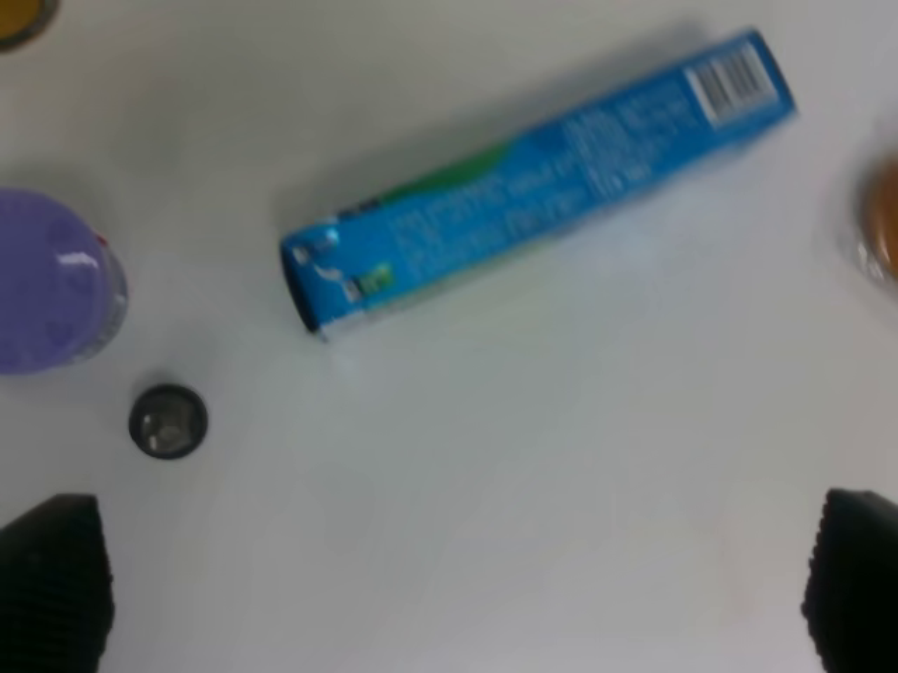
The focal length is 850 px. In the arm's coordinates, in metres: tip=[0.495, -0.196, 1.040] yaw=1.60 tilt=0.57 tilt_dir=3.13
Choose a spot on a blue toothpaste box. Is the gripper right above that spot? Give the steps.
Blue toothpaste box: pixel (515, 192)
Going straight down, the gripper lands at: (417, 503)
Offset right in the picture ≈ 0.040 m
Offset up in the picture ≈ 0.132 m
Picture right, in the arm's axes = (cos(yaw), sin(yaw)) = (cos(1.60), sin(1.60)) = (-0.029, 1.000)
Picture up, in the arm's axes = (-sin(yaw), cos(yaw)) = (-1.000, -0.029)
Move = offset right × picture right + offset up × picture up = 0.040 × (-0.029, 1.000) + 0.132 × (-1.000, -0.029) = (-0.133, 0.036) m
New position = tip + move = (0.495, -0.196) + (-0.133, 0.036) = (0.362, -0.160) m
Length of the move = √((-0.133)² + 0.036²) = 0.138 m
Lined up (within 0.02 m)? 0.138 ≥ 0.02, so no
